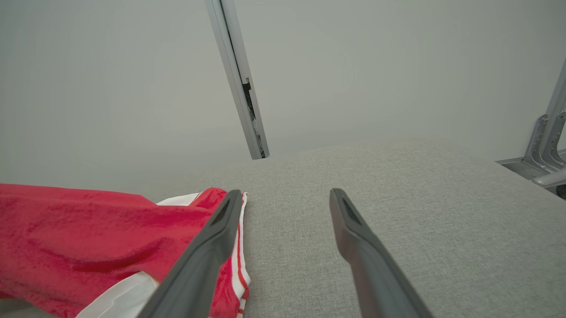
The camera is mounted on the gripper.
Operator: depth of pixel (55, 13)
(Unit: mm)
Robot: roughly 549 mm
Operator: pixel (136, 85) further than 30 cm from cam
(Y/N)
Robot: Y
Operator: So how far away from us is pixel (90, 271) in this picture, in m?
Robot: roughly 0.186 m
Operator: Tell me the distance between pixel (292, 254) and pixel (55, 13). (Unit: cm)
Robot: roughly 85.7 cm
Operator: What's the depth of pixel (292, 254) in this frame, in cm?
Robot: roughly 21.8 cm
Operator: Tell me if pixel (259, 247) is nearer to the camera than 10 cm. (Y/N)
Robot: N
